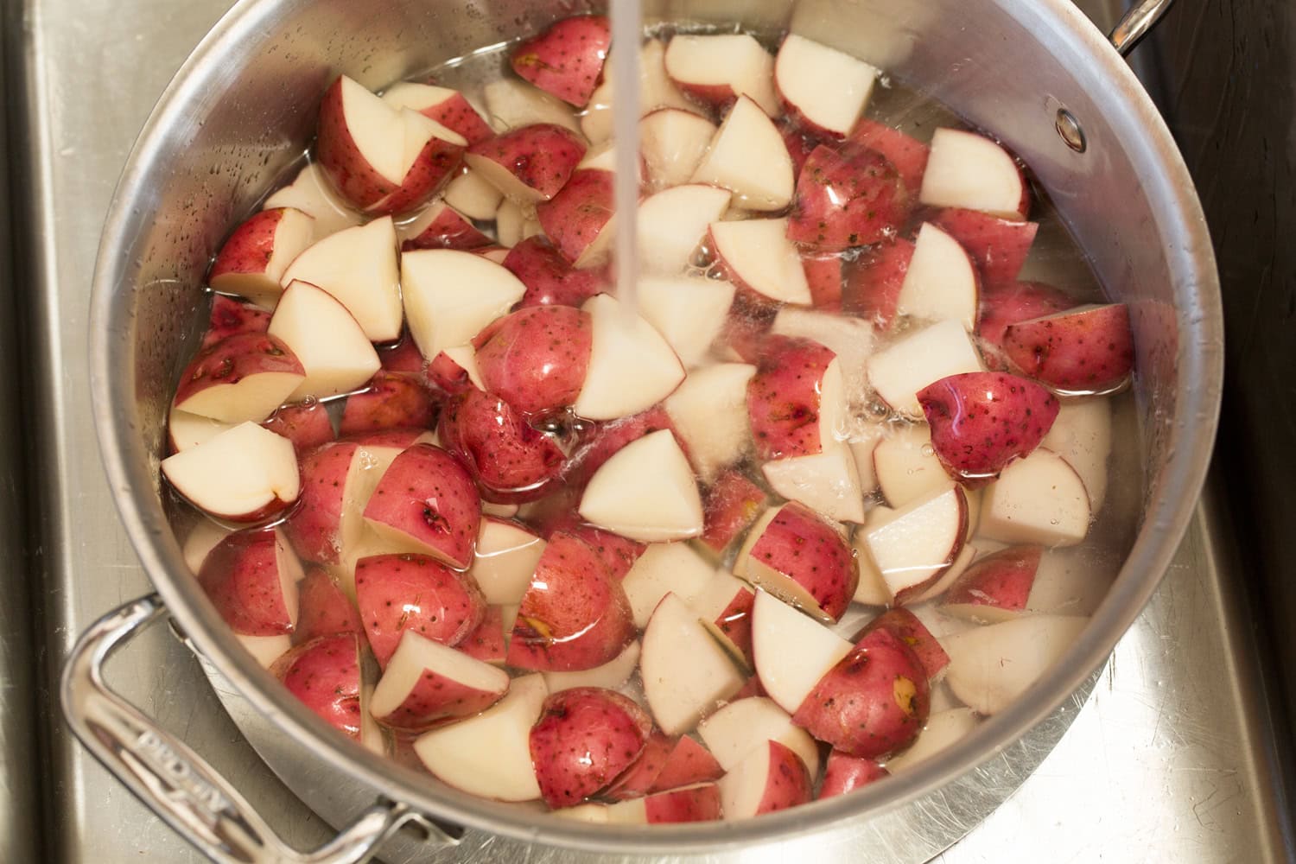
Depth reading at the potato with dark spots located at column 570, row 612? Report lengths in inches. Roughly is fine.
20 inches
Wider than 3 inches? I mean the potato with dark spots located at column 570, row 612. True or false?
False
